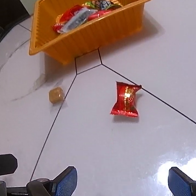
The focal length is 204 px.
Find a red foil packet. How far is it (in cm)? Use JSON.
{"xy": [126, 103], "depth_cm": 24.5}
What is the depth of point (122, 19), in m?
0.297
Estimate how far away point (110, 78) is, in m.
0.298
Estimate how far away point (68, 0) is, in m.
0.442
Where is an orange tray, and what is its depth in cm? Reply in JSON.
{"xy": [46, 24], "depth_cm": 38.7}
